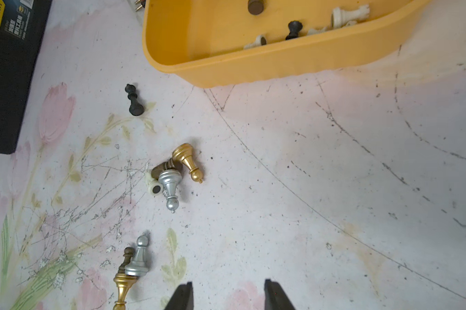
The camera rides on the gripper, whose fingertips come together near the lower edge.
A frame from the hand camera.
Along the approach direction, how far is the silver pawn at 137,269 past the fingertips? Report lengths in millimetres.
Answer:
112 mm
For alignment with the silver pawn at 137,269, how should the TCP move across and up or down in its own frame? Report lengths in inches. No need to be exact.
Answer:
4 in to the left, 5 in down
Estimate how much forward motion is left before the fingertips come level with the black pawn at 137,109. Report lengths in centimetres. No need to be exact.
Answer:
24 cm
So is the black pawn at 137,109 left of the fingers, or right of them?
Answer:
Left
